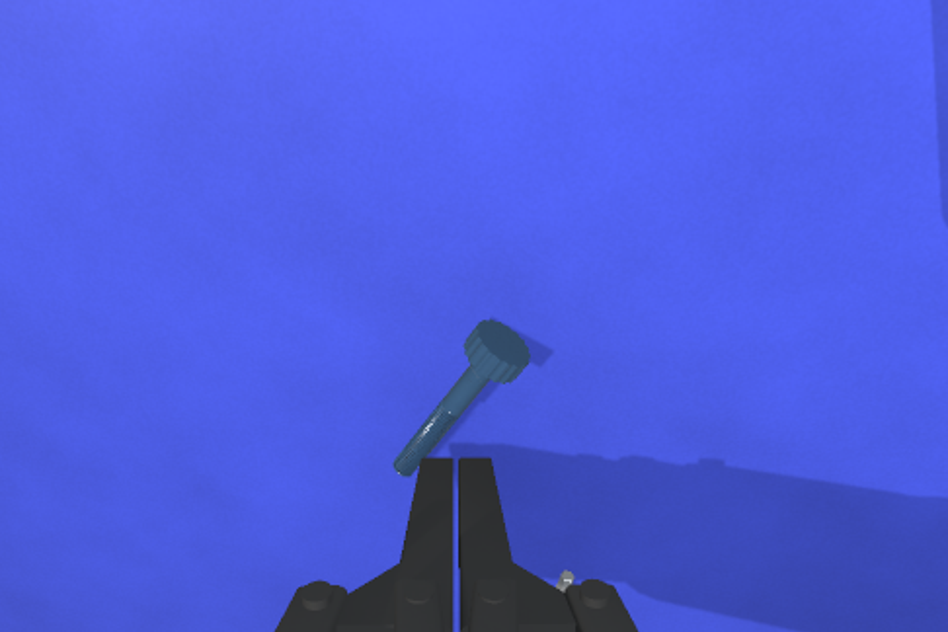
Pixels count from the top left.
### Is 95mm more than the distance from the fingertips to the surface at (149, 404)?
Yes

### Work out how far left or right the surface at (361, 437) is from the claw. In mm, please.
21 to the left

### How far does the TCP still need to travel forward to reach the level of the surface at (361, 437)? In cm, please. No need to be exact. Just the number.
1

